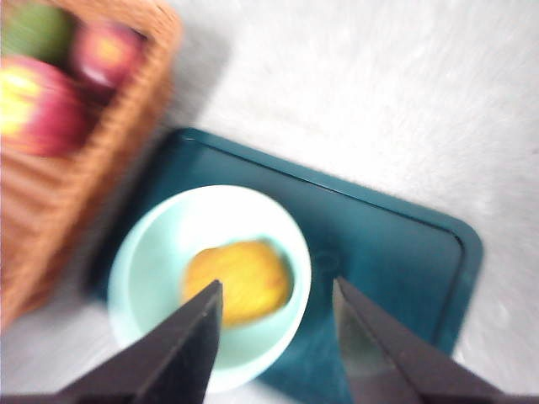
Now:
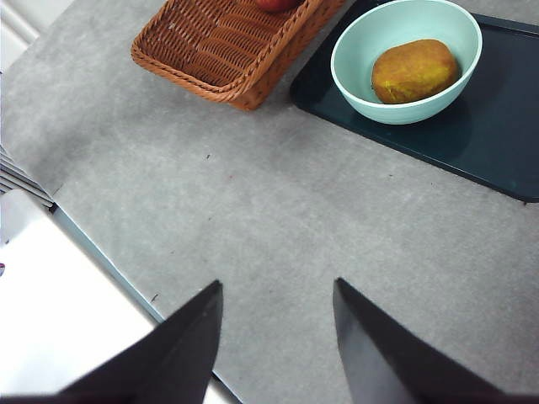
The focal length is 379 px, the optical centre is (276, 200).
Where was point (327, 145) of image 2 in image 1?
hidden
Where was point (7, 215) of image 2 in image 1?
out of view
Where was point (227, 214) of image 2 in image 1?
out of view
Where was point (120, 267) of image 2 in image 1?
out of view
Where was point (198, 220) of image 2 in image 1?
out of view
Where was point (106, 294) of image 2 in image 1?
out of view
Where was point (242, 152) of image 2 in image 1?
[27, 384]
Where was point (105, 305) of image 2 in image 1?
out of view
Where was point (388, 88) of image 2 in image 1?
hidden
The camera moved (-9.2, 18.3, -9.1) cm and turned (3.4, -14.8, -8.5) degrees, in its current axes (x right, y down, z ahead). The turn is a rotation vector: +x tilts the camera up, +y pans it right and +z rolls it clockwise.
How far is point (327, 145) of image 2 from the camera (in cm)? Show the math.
In image 1: hidden, so can't triangulate
Depth by eye ~ 37.5 cm
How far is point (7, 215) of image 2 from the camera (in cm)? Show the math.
In image 1: out of view, so can't triangulate
Depth by eye ~ 48.8 cm
